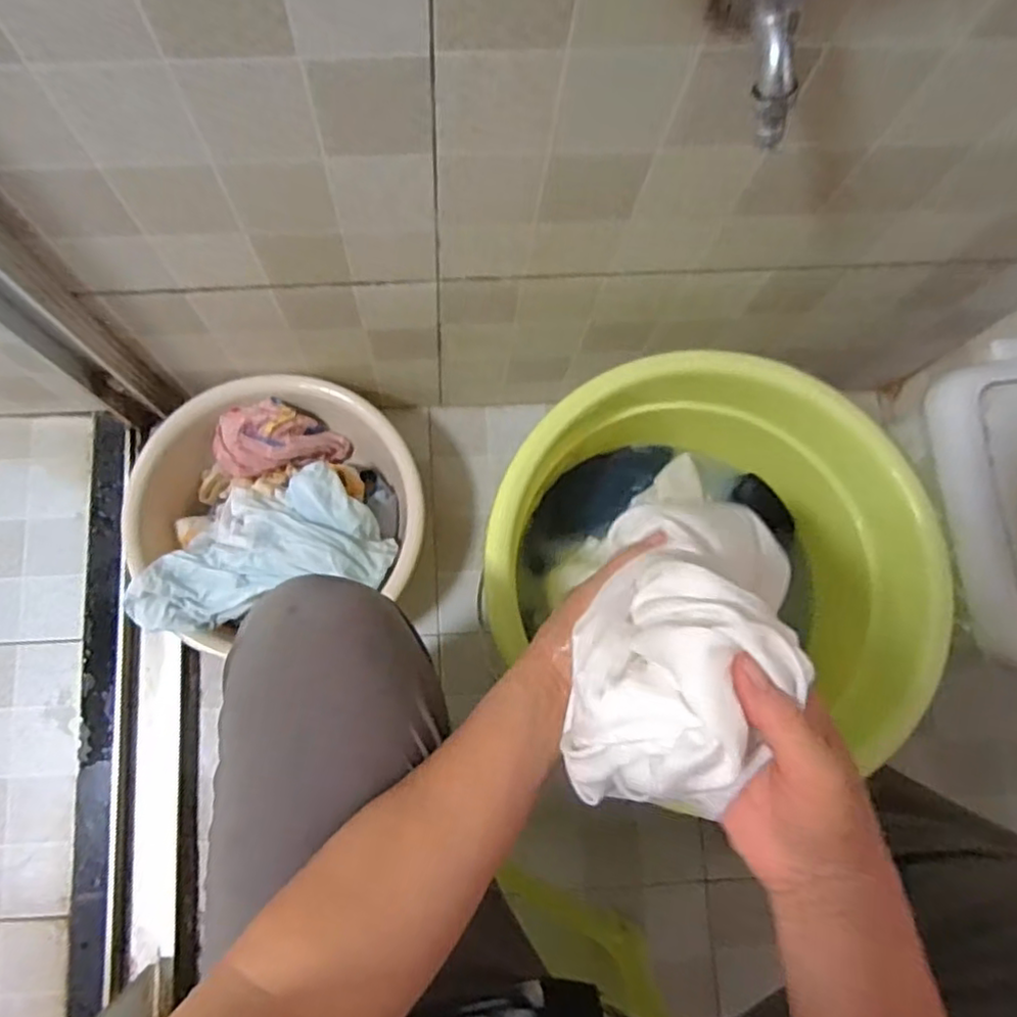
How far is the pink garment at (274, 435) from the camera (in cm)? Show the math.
Edges: (213, 466), (350, 441)
Real span ≈ 16.6 cm
Apparent span = √((350 - 213)² + (466 - 441)²) = 139 px
Focal length ≈ 670 px
Depth = focal length · real span / apparent span = 670 · 16.6 / 139 = 80.0 cm
